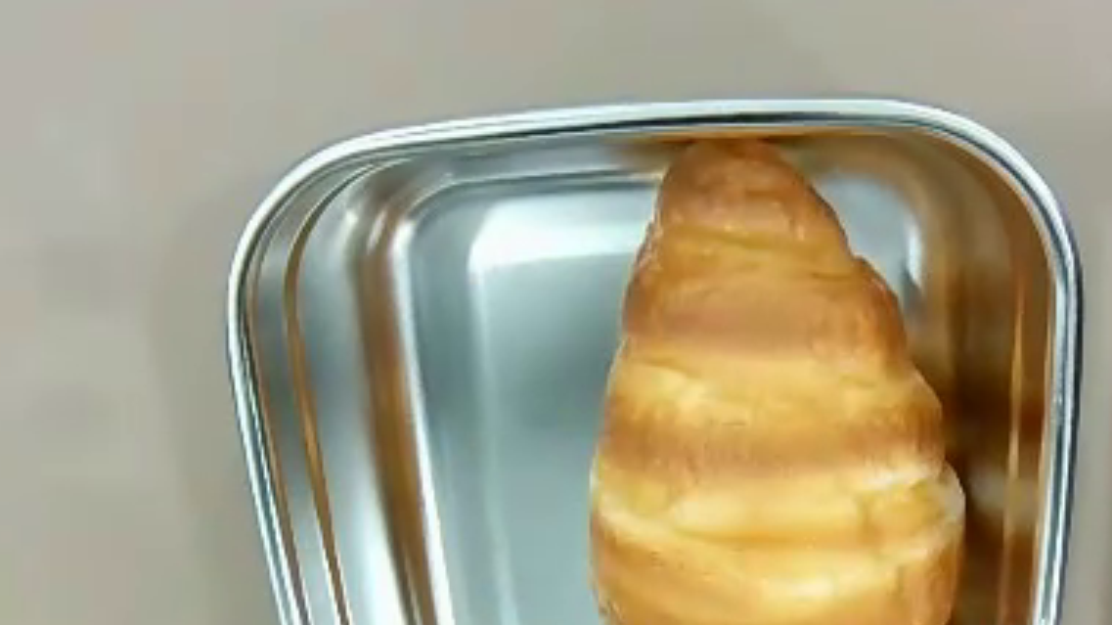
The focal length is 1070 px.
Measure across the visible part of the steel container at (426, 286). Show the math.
Actual span ≈ 12.7 cm
Opposite edges: (274, 584), (1060, 563)
Span in the image = sqrt((1060 - 274)^2 + (584 - 563)^2) = 786 px
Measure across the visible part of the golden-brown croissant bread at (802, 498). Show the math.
Actual span ≈ 6.4 cm
Opposite edges: (594, 498), (960, 498)
Span in the image = 960 - 594 = 366 px
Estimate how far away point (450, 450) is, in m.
0.216
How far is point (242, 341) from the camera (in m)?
0.152
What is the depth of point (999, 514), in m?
0.182
